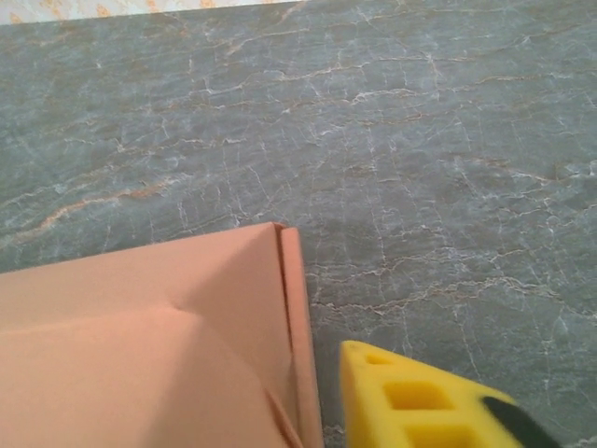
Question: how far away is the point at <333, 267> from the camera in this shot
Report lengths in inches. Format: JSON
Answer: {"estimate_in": 7.0}

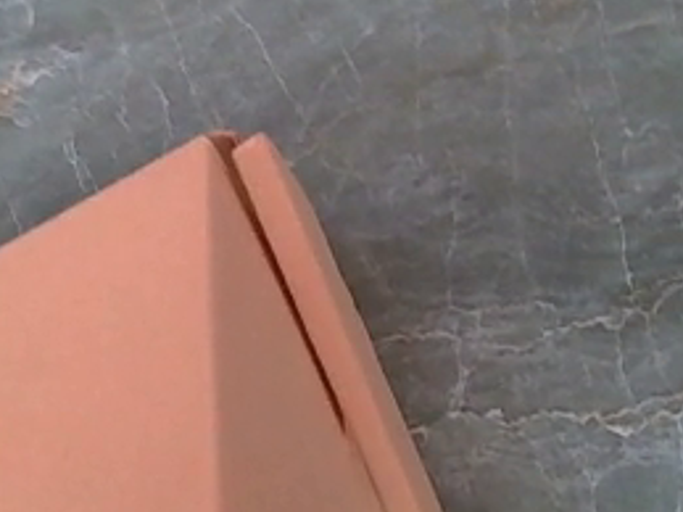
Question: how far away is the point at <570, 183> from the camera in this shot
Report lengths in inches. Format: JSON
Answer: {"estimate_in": 8.0}

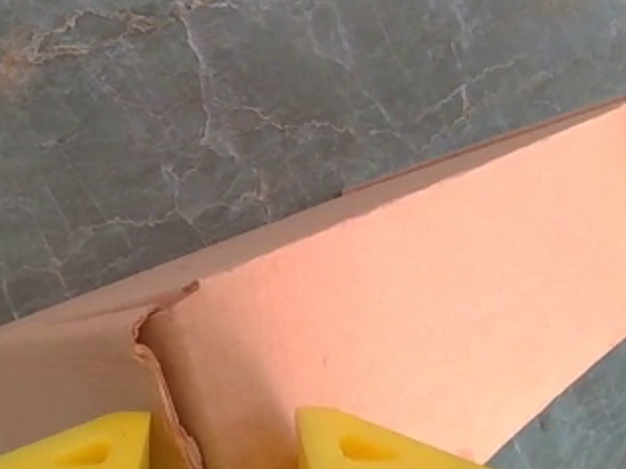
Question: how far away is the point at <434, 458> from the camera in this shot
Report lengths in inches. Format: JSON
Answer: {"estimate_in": 3.2}

